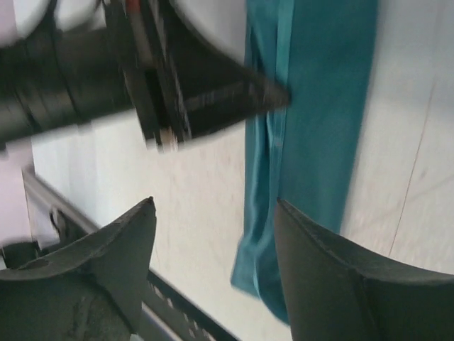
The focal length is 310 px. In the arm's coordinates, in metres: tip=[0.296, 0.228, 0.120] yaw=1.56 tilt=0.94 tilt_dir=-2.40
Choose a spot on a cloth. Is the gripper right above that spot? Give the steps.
Cloth: pixel (311, 35)
Where the gripper would land: (309, 167)
Offset right in the picture ≈ -0.004 m
Offset up in the picture ≈ 0.088 m
Picture right, in the arm's axes = (cos(yaw), sin(yaw)) = (cos(1.56), sin(1.56)) = (0.011, 1.000)
Picture up, in the arm's axes = (-sin(yaw), cos(yaw)) = (-1.000, 0.011)
Move = offset right * picture right + offset up * picture up = -0.004 * (0.011, 1.000) + 0.088 * (-1.000, 0.011) = (-0.088, -0.003) m
Goal = tip + move = (0.296, 0.228) + (-0.088, -0.003) = (0.208, 0.225) m
Distance to move = sqrt((-0.088)^2 + (-0.003)^2) = 0.088 m
Lined up (within 0.02 m)? 0.088 >= 0.02, so no
